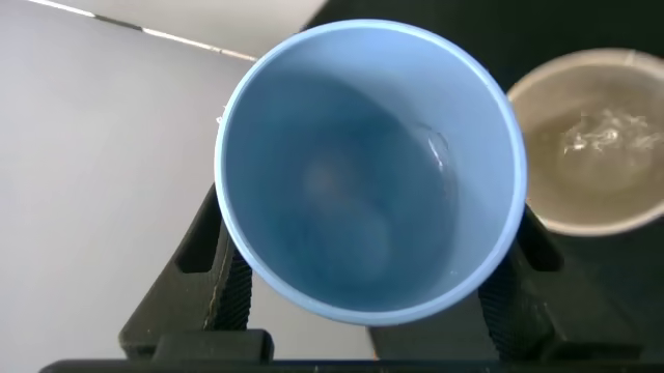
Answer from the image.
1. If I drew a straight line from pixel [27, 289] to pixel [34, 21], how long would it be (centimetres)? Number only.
24.8
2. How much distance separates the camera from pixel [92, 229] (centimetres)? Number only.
29.7
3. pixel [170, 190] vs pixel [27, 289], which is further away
pixel [170, 190]
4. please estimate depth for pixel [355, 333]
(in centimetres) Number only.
39.5
